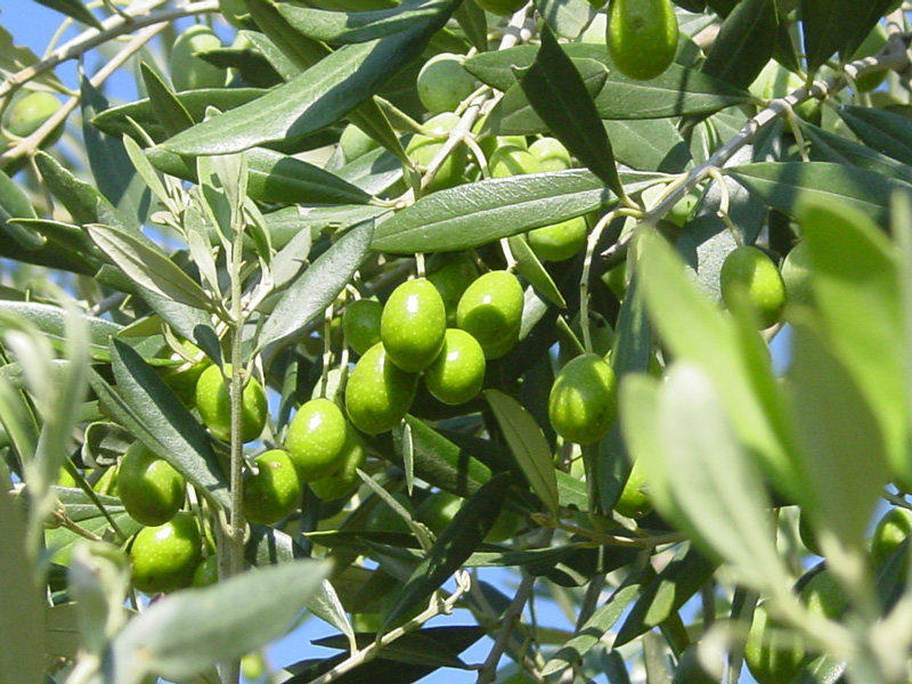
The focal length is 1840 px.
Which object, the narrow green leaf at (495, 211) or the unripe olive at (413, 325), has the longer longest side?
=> the narrow green leaf
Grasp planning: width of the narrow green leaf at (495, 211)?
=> around 13 mm
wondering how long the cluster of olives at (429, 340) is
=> around 45 mm
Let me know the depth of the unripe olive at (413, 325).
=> around 386 mm
